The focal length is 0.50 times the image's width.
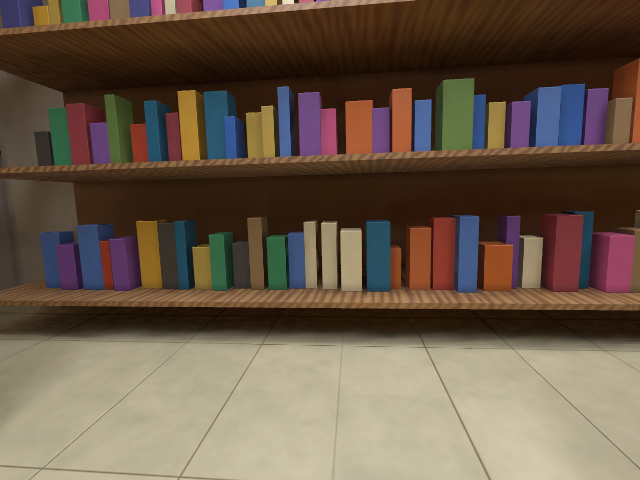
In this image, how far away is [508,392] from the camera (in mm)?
1084

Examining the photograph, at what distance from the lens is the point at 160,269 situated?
1.71 metres

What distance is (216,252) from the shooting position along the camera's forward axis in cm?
161.9

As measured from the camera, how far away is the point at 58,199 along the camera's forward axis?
247.6 centimetres

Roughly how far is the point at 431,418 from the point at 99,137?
6.050ft

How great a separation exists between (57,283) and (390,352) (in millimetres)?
1772

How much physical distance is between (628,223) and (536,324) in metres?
0.93

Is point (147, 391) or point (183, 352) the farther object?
point (183, 352)

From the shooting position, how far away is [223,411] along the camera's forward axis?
1.02 metres

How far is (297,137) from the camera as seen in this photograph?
204.1cm

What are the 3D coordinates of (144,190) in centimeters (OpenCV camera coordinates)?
(-116.2, -32.8, 218.1)

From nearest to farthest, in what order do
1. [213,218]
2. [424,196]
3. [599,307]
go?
[599,307], [424,196], [213,218]

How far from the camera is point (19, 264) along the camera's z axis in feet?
8.45

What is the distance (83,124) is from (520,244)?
216.8 centimetres

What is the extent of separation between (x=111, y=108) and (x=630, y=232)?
242.6 centimetres

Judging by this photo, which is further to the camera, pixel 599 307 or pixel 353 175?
pixel 353 175

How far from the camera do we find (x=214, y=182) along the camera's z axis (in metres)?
2.13

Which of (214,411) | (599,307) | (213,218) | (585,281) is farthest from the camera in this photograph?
(213,218)

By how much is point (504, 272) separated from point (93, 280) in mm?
2034

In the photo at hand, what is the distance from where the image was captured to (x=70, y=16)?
1.57 metres

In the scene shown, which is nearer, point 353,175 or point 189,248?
point 189,248

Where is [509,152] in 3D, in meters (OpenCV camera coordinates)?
(0.732, -0.338, 1.273)

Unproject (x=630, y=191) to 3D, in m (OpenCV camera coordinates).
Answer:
(1.787, -0.279, 1.895)
